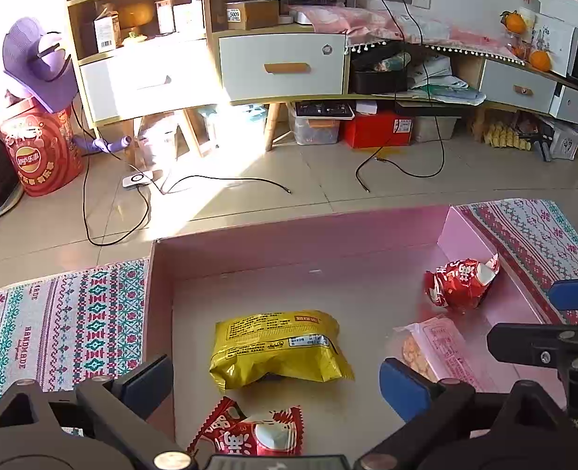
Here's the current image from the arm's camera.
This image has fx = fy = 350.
the patterned woven rug at pixel 29,328 / pixel 155,129 distance:
91 centimeters
the yellow foil snack bag at pixel 278,348 distance from pixel 534,347:
13 centimeters
distance camera to the patterned woven rug at pixel 29,328:
23 centimeters
distant one of pixel 534,347, the yellow foil snack bag at pixel 278,348:
the yellow foil snack bag at pixel 278,348
pixel 508,351 camera range:
12 centimeters
pixel 380,34 z-depth:
91 centimeters
pixel 242,115 distance from viewpoint:
108 centimeters
sensor-to-pixel 154,393 distance:
11 centimeters
